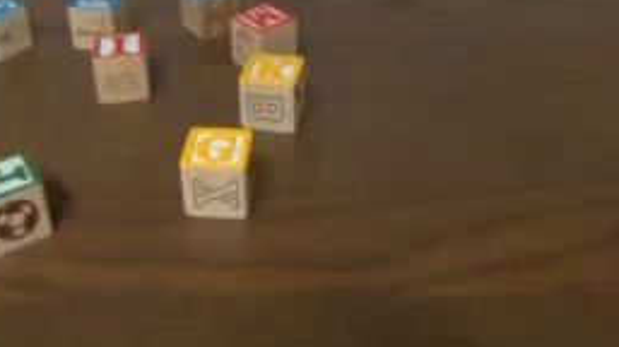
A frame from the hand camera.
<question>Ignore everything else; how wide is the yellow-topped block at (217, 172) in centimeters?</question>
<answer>3 cm</answer>
